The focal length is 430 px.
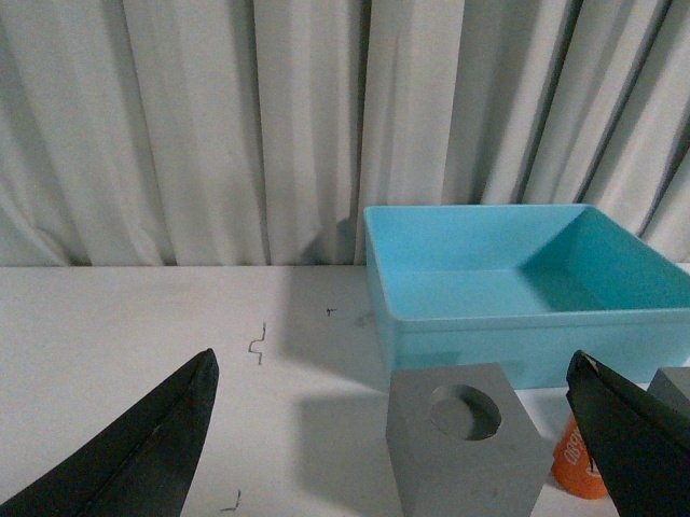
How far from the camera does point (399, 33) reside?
0.456 m

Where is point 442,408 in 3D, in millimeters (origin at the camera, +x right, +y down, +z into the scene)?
(74, 109, 326)

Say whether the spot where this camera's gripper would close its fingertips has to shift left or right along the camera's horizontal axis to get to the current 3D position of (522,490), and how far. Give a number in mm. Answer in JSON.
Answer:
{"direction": "right", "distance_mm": 112}

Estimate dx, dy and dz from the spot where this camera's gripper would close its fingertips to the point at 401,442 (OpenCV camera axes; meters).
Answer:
(0.034, 0.112, 0.220)

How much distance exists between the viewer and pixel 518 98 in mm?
508

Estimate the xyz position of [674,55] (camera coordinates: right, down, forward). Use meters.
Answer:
(0.373, -0.237, 0.483)

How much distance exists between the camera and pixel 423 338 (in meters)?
0.377

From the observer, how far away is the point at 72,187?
54.5cm

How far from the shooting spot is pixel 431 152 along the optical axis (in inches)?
21.07

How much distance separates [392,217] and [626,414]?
19.52 inches

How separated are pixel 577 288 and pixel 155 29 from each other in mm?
609

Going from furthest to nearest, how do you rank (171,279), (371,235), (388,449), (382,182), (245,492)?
(171,279)
(382,182)
(371,235)
(388,449)
(245,492)

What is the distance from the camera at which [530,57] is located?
48.3 centimetres

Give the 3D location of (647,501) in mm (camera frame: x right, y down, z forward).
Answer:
(55, 43, 77)

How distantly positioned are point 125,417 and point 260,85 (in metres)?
0.479

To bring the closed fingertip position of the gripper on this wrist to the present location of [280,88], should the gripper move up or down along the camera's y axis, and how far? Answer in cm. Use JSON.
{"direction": "up", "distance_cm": 22.2}

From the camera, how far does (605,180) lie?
576 millimetres

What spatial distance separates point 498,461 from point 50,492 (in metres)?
0.273

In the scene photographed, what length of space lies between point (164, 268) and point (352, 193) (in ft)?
0.968

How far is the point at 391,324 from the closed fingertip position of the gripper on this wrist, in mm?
273

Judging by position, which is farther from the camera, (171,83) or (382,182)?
(382,182)

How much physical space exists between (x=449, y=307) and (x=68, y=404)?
432 millimetres

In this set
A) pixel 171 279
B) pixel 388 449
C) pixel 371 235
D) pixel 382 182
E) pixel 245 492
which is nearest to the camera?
pixel 245 492

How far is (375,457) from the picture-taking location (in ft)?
1.212

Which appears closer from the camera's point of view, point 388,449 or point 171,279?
point 388,449

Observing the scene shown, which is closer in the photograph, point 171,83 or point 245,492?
point 245,492

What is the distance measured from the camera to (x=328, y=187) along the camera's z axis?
56.5cm
